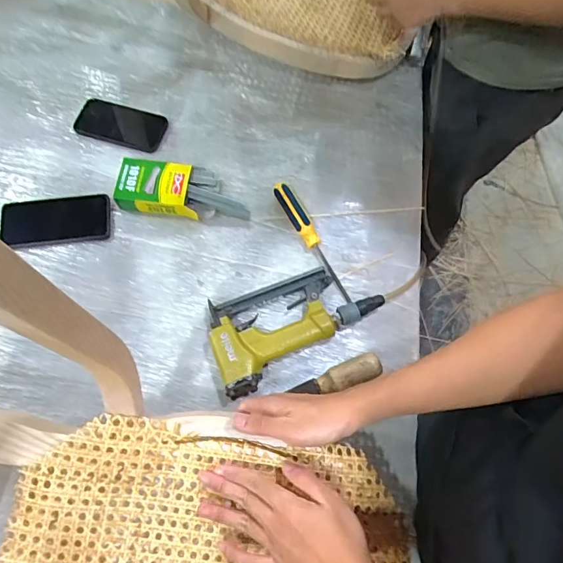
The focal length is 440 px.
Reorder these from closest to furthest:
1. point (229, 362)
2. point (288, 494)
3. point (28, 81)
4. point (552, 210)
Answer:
1. point (288, 494)
2. point (229, 362)
3. point (28, 81)
4. point (552, 210)

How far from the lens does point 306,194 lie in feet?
2.31

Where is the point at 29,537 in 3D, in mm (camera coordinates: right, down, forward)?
(-254, 257, 440)

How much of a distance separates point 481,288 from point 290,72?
103.9cm

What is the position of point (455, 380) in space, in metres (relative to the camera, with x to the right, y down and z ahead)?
(0.163, 0.093, 0.410)

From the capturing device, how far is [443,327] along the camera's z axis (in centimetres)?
141.6

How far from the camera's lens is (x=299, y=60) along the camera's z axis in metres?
0.71

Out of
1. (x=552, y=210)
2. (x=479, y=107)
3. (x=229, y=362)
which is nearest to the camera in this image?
(x=229, y=362)

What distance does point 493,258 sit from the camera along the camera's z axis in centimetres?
152.0

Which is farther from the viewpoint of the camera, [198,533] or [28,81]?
[28,81]

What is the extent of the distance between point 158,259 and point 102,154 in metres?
0.21

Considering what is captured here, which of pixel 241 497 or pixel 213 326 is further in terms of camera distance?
pixel 213 326

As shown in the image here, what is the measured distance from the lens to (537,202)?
160.2 cm

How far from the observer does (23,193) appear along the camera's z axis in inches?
26.96

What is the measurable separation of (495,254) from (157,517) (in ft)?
4.66

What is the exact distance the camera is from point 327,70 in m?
0.73

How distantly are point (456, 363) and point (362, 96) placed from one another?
1.792ft

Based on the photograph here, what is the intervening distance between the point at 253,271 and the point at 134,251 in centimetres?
18.3

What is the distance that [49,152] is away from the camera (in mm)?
718

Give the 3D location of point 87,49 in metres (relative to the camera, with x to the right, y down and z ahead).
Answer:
(-0.346, -0.414, 0.780)

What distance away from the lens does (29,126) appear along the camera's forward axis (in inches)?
28.86

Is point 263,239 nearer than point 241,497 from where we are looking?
No

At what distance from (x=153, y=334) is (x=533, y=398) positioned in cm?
47.0
